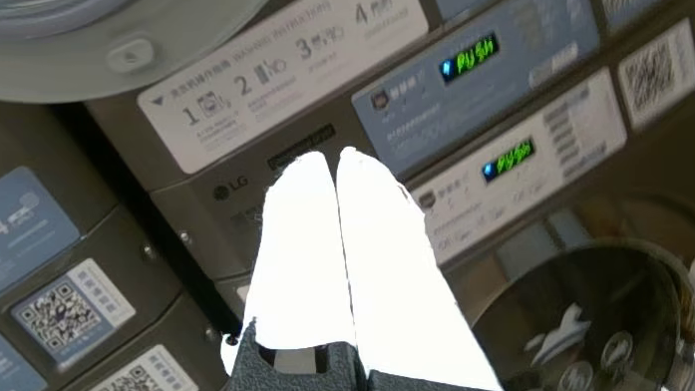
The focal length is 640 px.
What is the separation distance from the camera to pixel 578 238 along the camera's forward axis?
2.816 ft

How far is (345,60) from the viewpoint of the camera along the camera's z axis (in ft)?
2.099

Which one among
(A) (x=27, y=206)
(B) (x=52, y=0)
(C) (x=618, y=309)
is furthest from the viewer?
(C) (x=618, y=309)

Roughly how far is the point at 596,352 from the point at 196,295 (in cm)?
57.7

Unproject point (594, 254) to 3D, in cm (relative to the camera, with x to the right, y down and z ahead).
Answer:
(32.2, 7.8, 88.8)

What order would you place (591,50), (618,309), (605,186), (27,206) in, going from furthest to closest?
(618,309)
(605,186)
(591,50)
(27,206)

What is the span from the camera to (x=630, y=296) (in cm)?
94.7

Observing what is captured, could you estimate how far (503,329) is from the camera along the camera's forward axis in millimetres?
871

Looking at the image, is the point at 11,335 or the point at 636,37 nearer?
the point at 11,335

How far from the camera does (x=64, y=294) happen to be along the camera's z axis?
646 millimetres

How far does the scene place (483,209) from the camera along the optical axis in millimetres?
767

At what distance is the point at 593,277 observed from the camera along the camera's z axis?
35.65 inches

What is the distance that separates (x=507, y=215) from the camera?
783 millimetres

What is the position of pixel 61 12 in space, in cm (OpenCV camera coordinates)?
(-19.2, -12.3, 41.5)

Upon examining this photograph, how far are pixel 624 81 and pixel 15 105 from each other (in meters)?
0.665

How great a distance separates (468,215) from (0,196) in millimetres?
501

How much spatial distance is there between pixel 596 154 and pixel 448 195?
19.9cm

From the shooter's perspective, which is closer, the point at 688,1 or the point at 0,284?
the point at 0,284

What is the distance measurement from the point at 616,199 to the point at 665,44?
195mm

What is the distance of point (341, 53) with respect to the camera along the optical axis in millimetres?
636

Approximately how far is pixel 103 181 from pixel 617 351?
0.753 meters

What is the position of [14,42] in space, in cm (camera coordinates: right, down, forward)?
(-23.6, -10.8, 43.4)

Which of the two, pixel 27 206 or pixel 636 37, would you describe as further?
pixel 636 37
